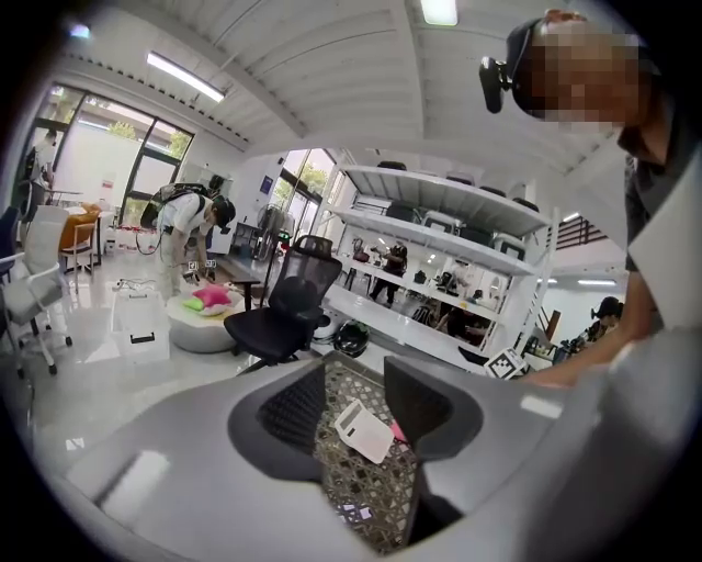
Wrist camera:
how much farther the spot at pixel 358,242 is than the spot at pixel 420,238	0.61 meters.
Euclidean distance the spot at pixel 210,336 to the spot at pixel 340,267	1.18 meters.
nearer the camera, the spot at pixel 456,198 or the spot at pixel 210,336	The spot at pixel 210,336.
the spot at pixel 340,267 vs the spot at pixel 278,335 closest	The spot at pixel 278,335.
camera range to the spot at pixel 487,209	1.14 meters.
